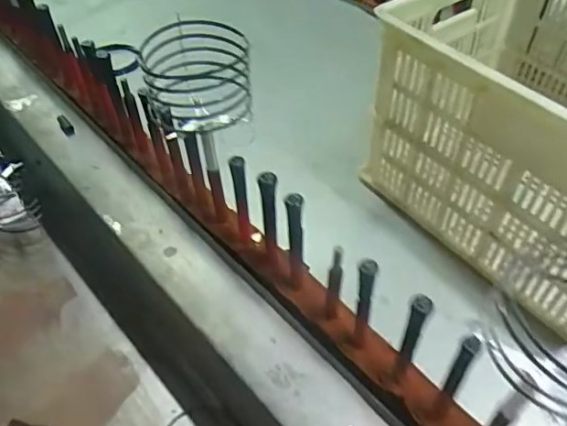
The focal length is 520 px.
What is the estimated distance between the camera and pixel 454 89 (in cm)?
61.1

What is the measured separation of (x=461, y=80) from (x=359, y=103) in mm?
1065

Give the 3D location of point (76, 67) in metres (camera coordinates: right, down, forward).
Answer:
(-0.372, -0.261, 0.949)

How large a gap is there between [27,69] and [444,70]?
82.9cm

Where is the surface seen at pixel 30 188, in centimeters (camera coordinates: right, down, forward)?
(-48.0, -4.7, 100.0)

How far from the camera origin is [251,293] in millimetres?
673

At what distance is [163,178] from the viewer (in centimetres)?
83.4

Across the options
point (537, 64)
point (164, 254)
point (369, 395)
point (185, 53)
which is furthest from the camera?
point (537, 64)

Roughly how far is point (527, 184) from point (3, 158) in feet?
3.070

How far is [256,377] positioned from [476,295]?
12.24 inches

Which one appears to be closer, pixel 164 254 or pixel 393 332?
pixel 393 332

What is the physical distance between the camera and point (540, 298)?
0.640 meters

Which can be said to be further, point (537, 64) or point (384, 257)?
point (537, 64)

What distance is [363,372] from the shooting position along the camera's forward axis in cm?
58.8

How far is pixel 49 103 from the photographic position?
3.236 ft

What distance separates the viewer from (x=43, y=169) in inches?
36.71

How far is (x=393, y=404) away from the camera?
0.563m

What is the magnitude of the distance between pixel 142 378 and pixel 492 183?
1.879ft

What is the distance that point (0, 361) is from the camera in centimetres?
83.4

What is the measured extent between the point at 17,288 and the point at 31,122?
0.999ft

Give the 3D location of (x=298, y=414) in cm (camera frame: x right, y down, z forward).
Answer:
(1.7, 22.3, 57.7)

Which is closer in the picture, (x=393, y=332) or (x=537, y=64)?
(x=393, y=332)

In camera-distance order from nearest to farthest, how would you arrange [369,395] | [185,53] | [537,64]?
[369,395], [185,53], [537,64]
